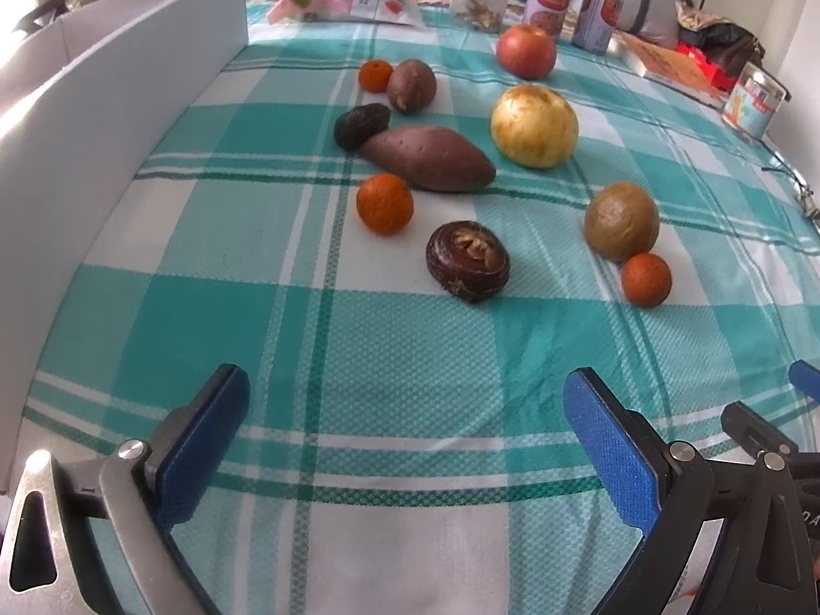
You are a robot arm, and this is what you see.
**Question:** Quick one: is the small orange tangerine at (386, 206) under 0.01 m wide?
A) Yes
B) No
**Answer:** B

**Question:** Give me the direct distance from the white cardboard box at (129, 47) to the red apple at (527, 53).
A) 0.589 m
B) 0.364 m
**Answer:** B

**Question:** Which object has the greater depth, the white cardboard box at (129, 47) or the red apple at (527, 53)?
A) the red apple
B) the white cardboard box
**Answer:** A

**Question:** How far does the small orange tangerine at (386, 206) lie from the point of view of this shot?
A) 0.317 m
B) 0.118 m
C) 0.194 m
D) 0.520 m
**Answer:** C

